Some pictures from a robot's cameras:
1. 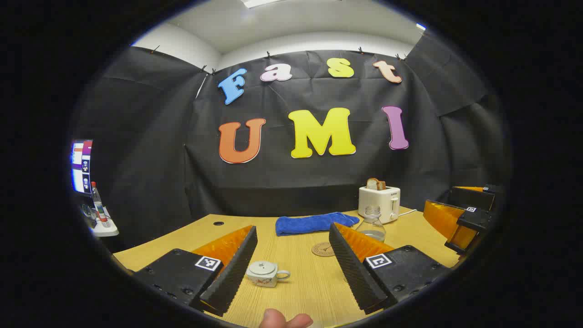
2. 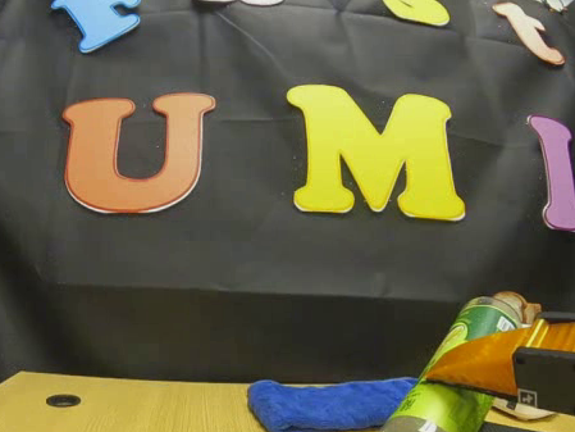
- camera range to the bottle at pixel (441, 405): 8 in
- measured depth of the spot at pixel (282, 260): 28 in
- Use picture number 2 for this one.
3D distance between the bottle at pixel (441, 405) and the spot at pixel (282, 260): 21 in
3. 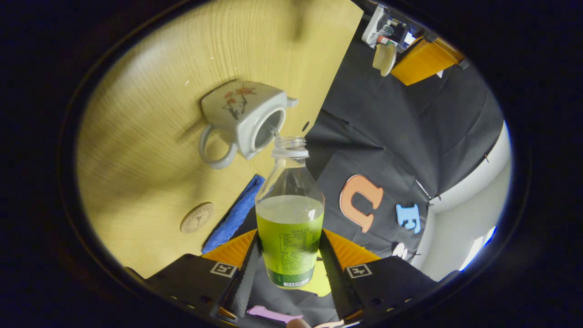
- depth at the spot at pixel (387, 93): 24 in
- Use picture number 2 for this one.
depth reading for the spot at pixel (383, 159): 31 in
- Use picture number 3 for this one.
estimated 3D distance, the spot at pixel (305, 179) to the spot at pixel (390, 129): 40 in
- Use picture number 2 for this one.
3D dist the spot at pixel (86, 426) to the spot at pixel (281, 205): 21 in
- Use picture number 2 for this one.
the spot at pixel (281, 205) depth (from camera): 29 in
